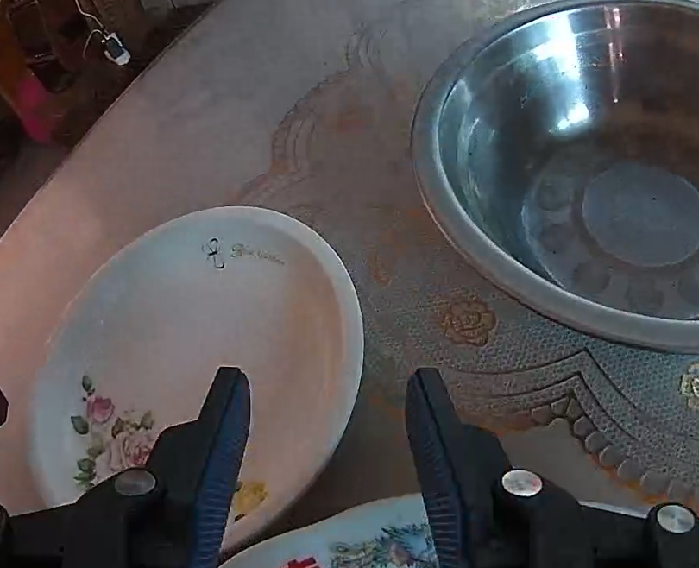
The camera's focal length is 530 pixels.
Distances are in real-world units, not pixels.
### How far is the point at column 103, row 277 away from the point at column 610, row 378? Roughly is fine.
22 cm

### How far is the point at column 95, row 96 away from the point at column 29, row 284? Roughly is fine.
157 cm

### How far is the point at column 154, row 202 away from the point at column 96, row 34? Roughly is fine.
176 cm

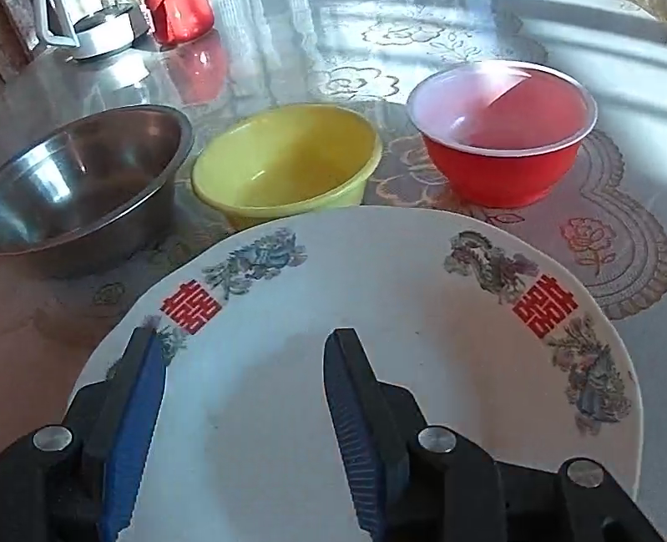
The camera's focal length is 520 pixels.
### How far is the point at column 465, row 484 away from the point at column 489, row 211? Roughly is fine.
24 cm

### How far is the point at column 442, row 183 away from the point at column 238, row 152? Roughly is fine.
14 cm

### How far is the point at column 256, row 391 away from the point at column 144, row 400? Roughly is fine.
11 cm

